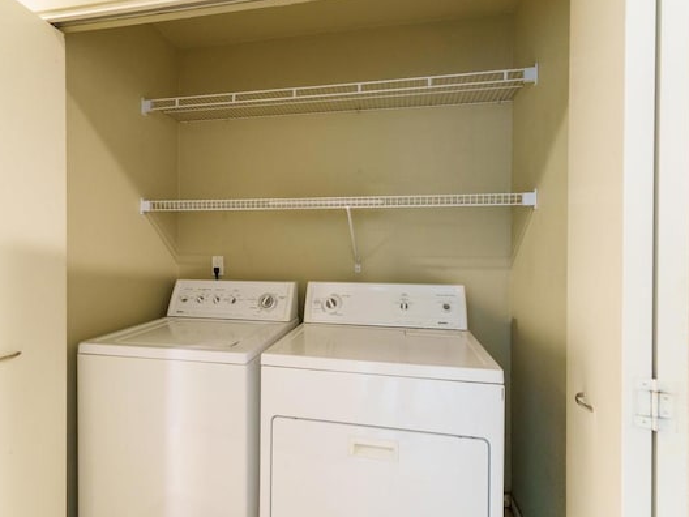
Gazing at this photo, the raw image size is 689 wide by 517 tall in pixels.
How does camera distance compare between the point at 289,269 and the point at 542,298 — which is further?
the point at 289,269

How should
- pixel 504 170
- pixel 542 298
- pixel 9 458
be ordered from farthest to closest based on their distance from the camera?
pixel 504 170, pixel 542 298, pixel 9 458

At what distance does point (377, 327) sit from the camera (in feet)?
6.00

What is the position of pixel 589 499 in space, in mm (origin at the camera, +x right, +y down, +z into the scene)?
(608, 600, 989)

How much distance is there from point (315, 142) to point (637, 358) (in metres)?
1.76

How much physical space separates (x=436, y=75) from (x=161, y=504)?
7.53 feet

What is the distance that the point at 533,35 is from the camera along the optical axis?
1666 mm

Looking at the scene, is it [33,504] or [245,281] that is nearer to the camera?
[33,504]

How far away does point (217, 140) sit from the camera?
2.23 m

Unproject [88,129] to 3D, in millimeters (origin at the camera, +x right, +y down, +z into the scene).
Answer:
(-1092, -547, 1551)

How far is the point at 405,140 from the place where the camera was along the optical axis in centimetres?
206

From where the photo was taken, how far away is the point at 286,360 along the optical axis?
1.31m

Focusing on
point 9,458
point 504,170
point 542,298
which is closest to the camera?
point 9,458

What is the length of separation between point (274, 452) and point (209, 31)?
214cm

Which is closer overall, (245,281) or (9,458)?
(9,458)

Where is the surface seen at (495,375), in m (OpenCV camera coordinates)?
(0.46, 0.36, 1.19)

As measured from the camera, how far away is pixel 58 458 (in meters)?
1.27

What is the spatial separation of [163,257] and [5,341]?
107 centimetres

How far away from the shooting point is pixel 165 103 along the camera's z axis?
1.99m

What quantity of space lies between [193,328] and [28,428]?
2.33 ft

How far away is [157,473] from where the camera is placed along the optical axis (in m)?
1.37

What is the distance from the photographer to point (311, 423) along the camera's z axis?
1.27 metres

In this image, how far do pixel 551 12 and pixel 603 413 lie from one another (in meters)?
1.40
